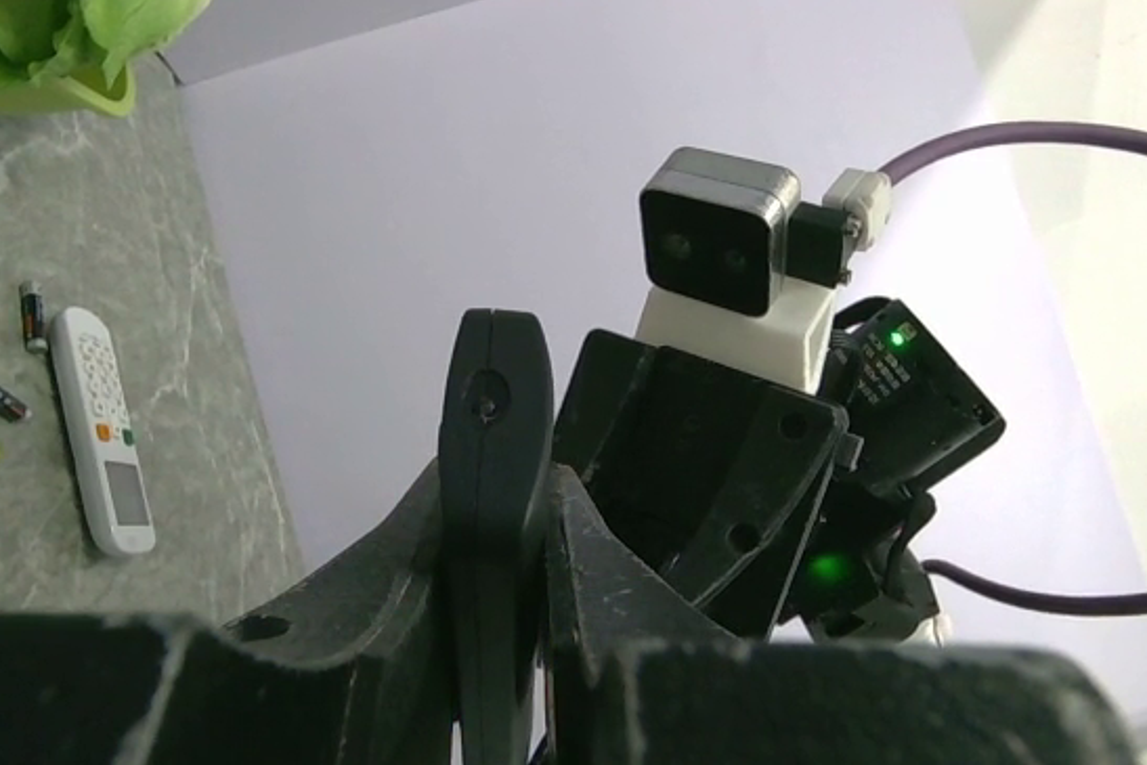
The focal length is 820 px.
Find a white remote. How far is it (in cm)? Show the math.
Pixel: (118, 520)
Endpoints: (74, 309), (125, 553)
Span in pixels = √((125 − 74)² + (553 − 309)²) = 249 px
Physical span ≈ 14.1 cm
Distance from the camera = focal length × physical span / span in pixels = 820 × 14.1 / 249 = 46.4 cm
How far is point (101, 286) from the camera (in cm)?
55.2
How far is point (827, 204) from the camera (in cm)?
23.4
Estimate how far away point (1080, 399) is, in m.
0.87
